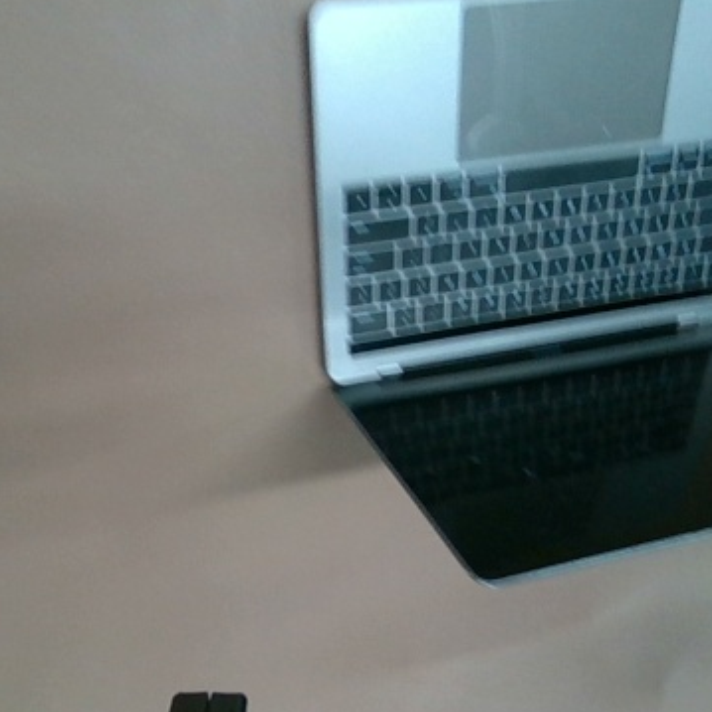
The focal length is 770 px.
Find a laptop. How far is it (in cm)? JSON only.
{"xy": [544, 155], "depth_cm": 45.3}
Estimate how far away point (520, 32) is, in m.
0.42
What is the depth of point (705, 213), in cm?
49.7
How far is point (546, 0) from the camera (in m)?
0.42
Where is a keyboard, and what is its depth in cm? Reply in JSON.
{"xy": [478, 248], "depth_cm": 47.0}
